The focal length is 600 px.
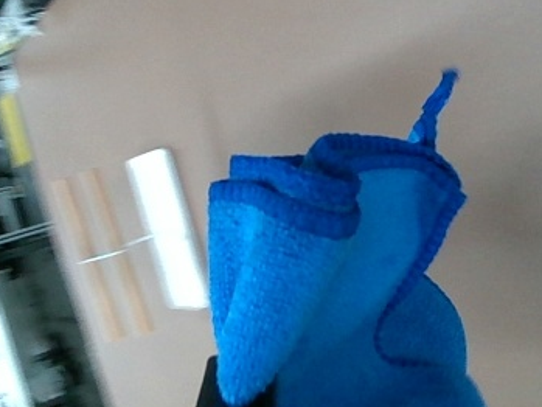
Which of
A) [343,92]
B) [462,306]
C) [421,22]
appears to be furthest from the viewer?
[343,92]

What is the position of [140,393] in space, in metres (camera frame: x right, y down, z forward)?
(-0.238, 0.347, 1.122)

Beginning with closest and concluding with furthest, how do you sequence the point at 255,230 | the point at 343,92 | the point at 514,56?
the point at 255,230, the point at 514,56, the point at 343,92

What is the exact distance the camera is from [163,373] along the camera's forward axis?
1.012 metres

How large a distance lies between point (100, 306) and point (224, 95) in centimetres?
64.3

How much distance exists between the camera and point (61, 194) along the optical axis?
1.168 metres

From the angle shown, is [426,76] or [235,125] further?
[235,125]

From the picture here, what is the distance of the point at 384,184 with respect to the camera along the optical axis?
15.5cm

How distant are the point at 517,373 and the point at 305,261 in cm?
40.2

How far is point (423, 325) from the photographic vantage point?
0.166m

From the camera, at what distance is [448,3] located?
42.8 centimetres

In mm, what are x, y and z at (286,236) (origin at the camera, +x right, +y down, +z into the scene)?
(4, 7, 135)

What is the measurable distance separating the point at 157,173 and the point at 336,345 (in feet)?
2.292

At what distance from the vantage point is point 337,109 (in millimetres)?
545

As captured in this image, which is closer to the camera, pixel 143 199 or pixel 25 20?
pixel 143 199

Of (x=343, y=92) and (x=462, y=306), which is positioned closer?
(x=462, y=306)

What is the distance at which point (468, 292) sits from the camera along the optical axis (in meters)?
0.487

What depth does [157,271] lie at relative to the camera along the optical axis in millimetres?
921

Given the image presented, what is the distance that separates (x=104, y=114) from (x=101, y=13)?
0.520 ft

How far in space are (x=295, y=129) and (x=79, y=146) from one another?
584 millimetres

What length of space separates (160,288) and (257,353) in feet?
2.690

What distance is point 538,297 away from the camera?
43.9cm

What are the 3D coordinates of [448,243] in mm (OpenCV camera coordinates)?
(144, 32, 488)
